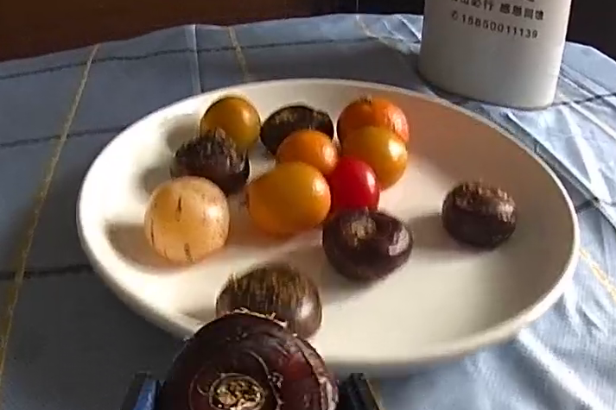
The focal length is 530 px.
To push the pale peeled fruit at (186, 217) away from the white thermos jug, which side of the pale peeled fruit at (186, 217) does my hand go on, left or right, from the camera's view? right
If the gripper traveled in a straight line from the camera to each object, which trip would be longer, the dark brown fruit at (248, 400) or the white thermos jug? the white thermos jug
If I put my fingers on the left side of the pale peeled fruit at (186, 217), from the camera's view, are they between the pale peeled fruit at (186, 217) and the white thermos jug? no
